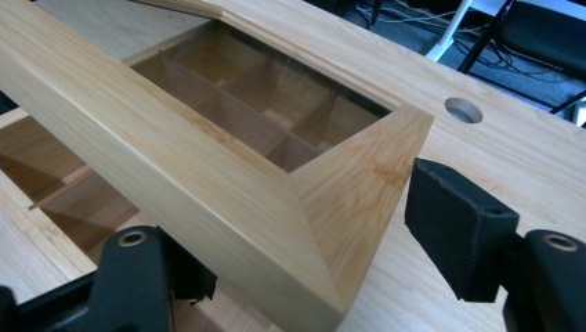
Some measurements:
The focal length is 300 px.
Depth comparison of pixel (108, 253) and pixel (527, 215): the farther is pixel (527, 215).
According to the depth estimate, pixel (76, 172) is 248 millimeters from the camera.
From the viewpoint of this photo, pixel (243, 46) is 290 millimeters away.
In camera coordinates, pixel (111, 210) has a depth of 208 millimeters.
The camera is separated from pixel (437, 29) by 1722 millimeters.
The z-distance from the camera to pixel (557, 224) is 292 millimeters.
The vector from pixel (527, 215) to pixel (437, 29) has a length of 1761 millimeters.
